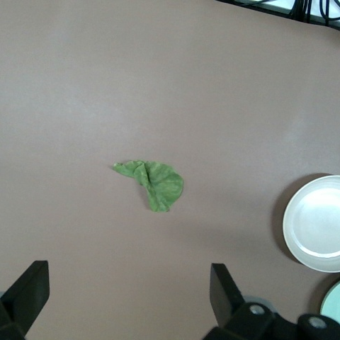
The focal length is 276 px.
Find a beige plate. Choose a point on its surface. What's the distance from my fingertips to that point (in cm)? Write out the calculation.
Where the fingertips would meet: at (130, 276), depth ≈ 16.4 cm
Beige plate: at (329, 223), depth ≈ 56.1 cm
Ahead = object depth - fingertip depth = 56.1 - 16.4 = 39.7 cm
Right of the fingertips ≈ 38.6 cm
Down from the fingertips ≈ 4.2 cm
Straight-line distance = √(ahead² + right² + down²) = √(39.7² + 38.6² + 4.2²) = 55.5 cm
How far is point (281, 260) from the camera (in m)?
0.578
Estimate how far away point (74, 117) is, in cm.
57.2
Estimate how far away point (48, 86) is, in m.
0.569
